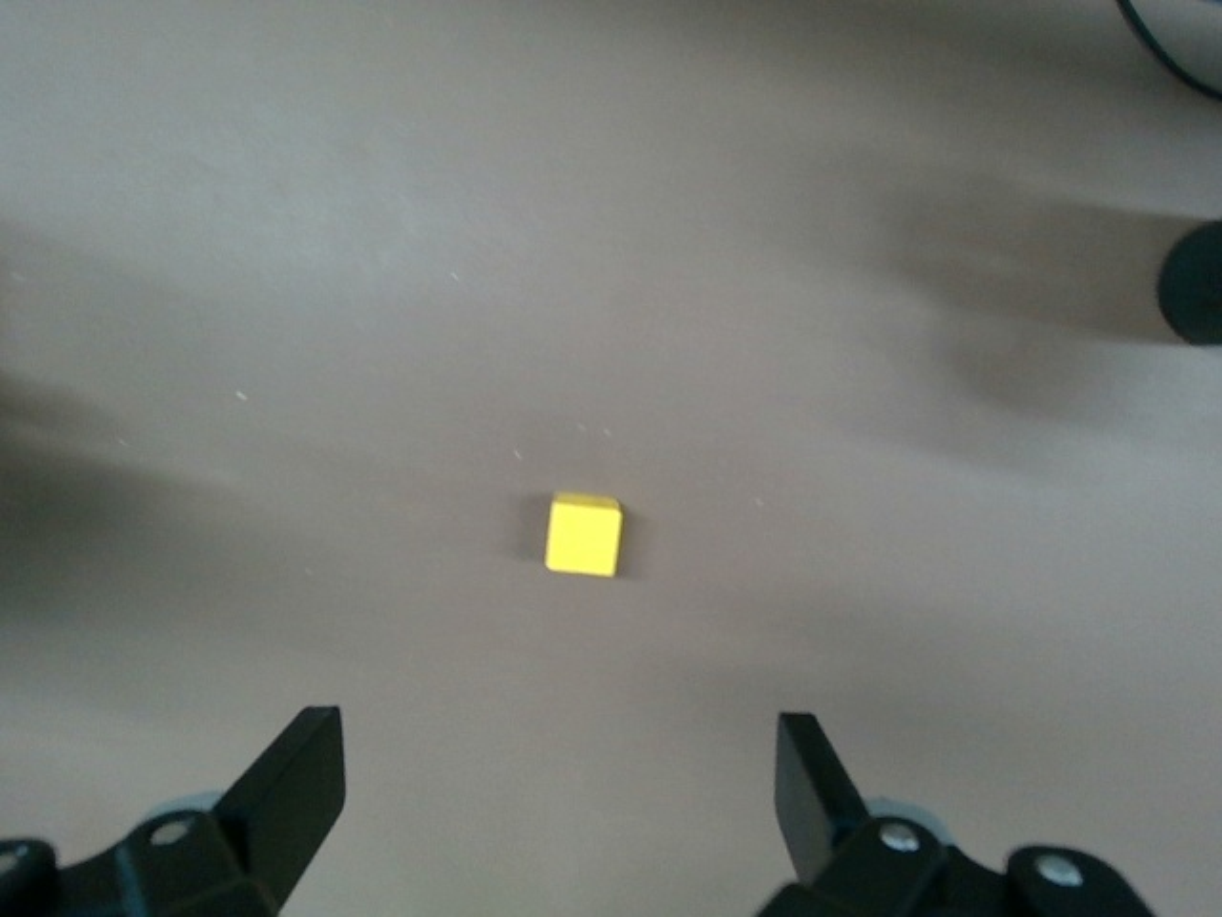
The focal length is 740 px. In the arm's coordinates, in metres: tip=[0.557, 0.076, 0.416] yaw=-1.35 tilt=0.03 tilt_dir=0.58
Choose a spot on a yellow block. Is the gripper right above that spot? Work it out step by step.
Yellow block: pixel (583, 530)
Where the gripper would land: (602, 488)
Offset right in the picture ≈ -0.013 m
Offset up in the picture ≈ -0.024 m
Picture right, in the arm's axes = (cos(yaw), sin(yaw)) = (cos(-1.35), sin(-1.35)) = (0.219, -0.976)
Picture up, in the arm's axes = (-sin(yaw), cos(yaw)) = (0.976, 0.219)
Move = offset right · picture right + offset up · picture up = -0.013 · (0.219, -0.976) + (-0.024) · (0.976, 0.219) = (-0.026, 0.007) m
New position = tip + move = (0.557, 0.076) + (-0.026, 0.007) = (0.531, 0.083) m
Length of the move = √((-0.026)² + 0.007²) = 0.027 m
Lined up (within 0.02 m)? 0.027 ≥ 0.02, so no
